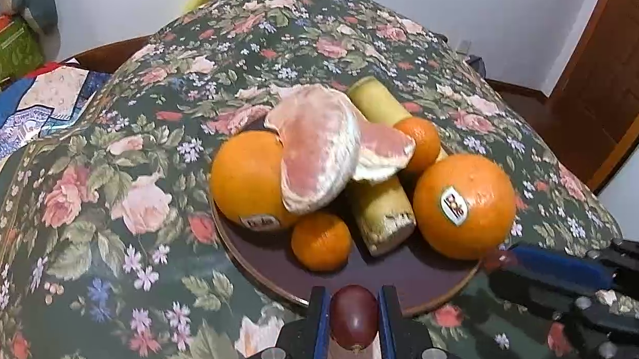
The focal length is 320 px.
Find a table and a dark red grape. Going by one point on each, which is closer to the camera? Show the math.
Table: at (97, 219), depth ≈ 15.1 cm
Dark red grape: at (353, 319), depth ≈ 10.7 cm
Compare the depths: 10.7 < 15.1
Answer: dark red grape
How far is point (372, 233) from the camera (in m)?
0.178
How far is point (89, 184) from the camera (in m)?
0.161
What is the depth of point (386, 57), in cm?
43.7
